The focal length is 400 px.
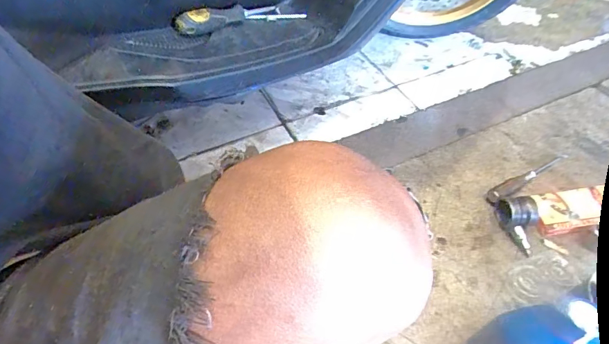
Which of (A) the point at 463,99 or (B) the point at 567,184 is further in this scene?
(A) the point at 463,99

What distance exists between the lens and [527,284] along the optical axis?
0.642 meters

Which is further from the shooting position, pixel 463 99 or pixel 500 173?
pixel 463 99

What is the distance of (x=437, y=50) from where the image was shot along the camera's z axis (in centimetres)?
103.3

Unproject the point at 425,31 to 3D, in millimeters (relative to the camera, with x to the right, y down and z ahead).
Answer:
(307, -354, 1019)

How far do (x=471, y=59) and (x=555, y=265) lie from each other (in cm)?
56.9

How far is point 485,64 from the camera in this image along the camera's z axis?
100.9 centimetres

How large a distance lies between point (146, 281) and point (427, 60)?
97.4 cm

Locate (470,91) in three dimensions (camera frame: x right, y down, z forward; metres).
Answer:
(0.385, -0.185, 0.934)

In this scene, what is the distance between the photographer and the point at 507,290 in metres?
0.642

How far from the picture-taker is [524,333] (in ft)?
1.529

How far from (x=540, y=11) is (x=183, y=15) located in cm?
103.1

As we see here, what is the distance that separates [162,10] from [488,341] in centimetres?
60.9

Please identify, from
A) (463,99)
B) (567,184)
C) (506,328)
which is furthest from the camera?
(463,99)

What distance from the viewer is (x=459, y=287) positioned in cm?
64.7

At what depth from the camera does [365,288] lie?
0.155 meters

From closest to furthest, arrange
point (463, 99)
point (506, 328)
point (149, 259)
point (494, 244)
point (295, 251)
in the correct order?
1. point (295, 251)
2. point (149, 259)
3. point (506, 328)
4. point (494, 244)
5. point (463, 99)

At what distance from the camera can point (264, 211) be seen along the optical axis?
15.9 cm

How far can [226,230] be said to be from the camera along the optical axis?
0.161 m

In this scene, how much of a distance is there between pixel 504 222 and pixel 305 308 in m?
0.660

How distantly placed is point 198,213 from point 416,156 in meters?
0.693

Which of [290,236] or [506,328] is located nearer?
[290,236]

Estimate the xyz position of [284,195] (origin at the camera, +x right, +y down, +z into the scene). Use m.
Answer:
(-0.008, 0.009, 0.161)
